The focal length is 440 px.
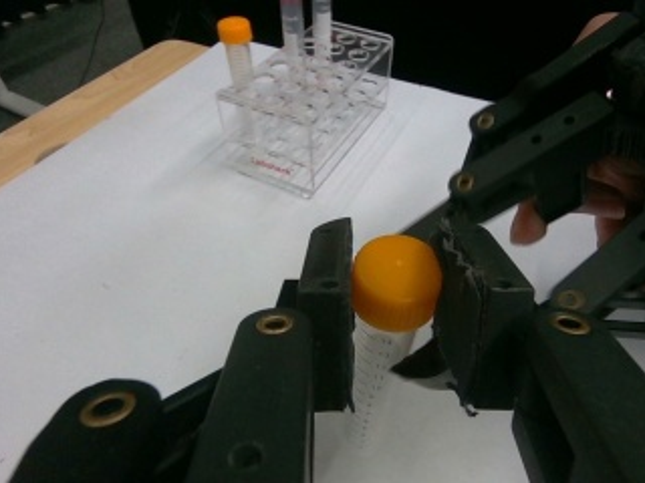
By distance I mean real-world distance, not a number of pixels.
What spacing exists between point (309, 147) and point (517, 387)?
27.6cm

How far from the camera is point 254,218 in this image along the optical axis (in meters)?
0.34

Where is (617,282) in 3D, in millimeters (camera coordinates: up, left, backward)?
(-10, -70, -99)

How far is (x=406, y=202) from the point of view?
0.35 m

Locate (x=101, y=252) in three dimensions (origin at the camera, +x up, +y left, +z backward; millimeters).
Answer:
(-8, 157, -324)

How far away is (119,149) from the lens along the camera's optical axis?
40.3cm

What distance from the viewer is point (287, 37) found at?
361 mm

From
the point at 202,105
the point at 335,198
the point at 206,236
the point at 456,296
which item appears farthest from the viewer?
the point at 202,105

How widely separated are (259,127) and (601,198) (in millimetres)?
263

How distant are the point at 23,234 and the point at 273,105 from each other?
8.15 inches

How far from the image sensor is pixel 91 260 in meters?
0.32

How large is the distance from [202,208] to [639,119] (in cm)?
29.9

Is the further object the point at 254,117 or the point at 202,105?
the point at 202,105

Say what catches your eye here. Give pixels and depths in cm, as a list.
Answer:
- orange-capped tube [390, 318]: 8.5 cm

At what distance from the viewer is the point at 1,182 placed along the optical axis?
0.41 m

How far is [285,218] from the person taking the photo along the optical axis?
1.125ft

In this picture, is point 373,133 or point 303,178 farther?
point 373,133

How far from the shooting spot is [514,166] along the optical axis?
5.29 inches
